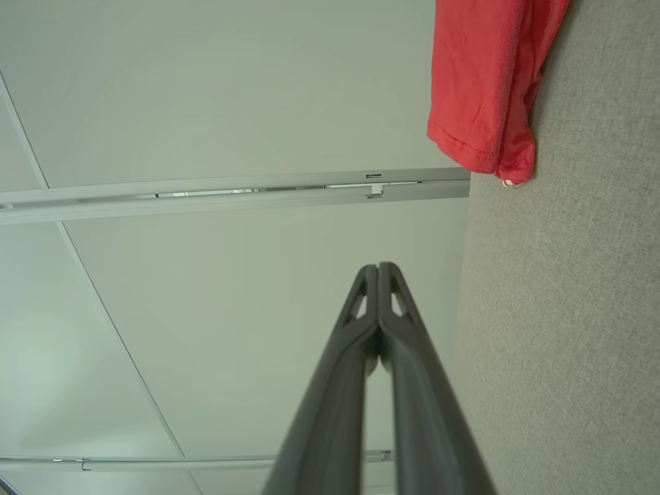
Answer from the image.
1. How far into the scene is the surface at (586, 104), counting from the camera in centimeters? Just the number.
15.1
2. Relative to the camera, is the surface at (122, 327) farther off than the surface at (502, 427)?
Yes
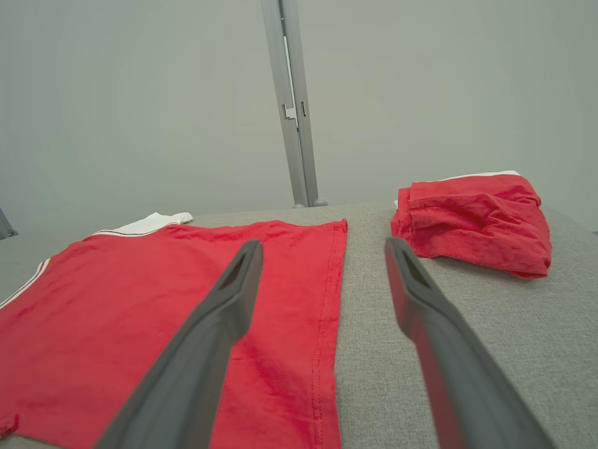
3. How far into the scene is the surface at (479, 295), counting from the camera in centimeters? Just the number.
28.3
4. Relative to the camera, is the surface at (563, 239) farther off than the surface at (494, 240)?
Yes
